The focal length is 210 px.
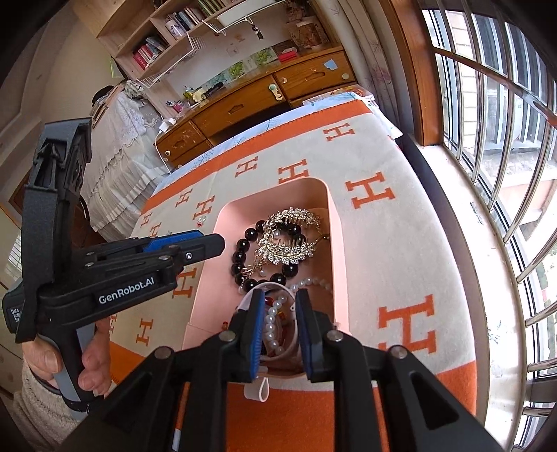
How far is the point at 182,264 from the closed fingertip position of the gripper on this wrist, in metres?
0.07

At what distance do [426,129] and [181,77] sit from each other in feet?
5.21

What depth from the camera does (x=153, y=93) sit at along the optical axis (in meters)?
1.01

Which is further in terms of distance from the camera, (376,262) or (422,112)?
(422,112)

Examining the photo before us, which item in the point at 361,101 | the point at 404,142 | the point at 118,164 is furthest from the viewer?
the point at 118,164

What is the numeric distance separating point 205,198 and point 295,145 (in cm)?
19.0

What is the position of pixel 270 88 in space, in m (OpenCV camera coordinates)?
(-0.038, -0.690, 0.789)

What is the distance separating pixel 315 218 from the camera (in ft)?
0.71

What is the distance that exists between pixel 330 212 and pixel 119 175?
5.300ft

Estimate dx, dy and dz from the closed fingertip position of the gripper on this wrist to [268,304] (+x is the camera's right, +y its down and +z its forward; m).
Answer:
(-0.011, 0.021, 0.054)

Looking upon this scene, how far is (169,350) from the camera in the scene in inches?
2.61

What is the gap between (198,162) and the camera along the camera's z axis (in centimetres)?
53.5

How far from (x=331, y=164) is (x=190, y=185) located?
1.125 ft

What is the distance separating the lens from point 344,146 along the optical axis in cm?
27.6

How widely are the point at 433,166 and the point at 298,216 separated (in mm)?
688

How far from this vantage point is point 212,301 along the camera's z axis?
0.20 meters

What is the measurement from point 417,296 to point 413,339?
0.03m

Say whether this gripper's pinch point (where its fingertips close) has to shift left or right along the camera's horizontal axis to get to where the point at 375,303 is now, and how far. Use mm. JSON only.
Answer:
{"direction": "right", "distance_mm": 75}

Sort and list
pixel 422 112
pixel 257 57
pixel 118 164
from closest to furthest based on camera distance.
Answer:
pixel 422 112, pixel 257 57, pixel 118 164

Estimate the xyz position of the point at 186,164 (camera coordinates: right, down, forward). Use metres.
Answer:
(-0.289, -0.233, 0.590)

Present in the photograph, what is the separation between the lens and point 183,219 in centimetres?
38.2

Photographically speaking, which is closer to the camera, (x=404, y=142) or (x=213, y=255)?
(x=213, y=255)

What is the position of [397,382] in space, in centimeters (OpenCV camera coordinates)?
(3.9, 4.7, 5.0)

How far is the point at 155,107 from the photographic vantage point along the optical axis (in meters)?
1.09

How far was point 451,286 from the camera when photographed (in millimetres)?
124

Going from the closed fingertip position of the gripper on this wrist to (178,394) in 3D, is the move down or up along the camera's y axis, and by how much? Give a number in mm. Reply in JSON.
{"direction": "down", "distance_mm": 20}
